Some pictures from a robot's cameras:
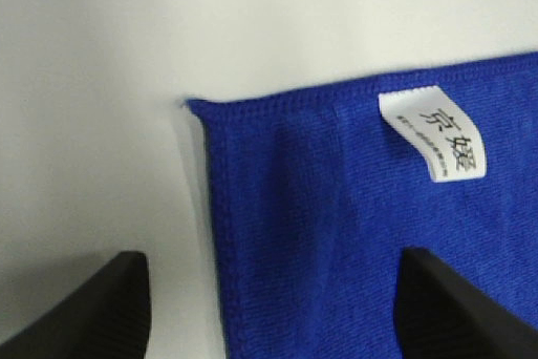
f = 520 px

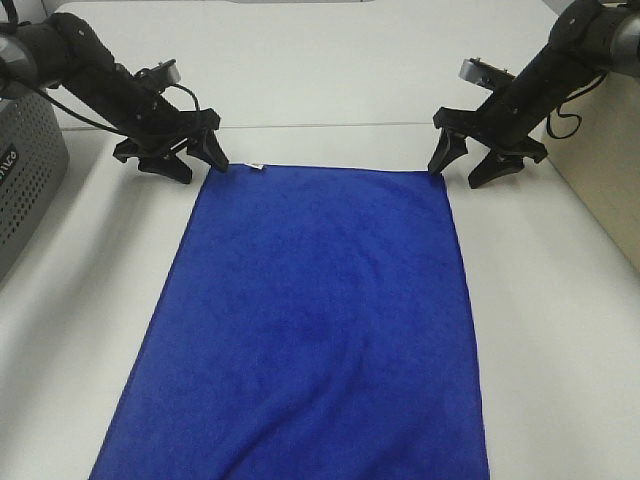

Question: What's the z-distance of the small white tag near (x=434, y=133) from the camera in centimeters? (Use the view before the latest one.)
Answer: approximately 14.6 centimetres

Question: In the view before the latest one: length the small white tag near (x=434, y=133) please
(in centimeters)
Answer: approximately 3.3 centimetres

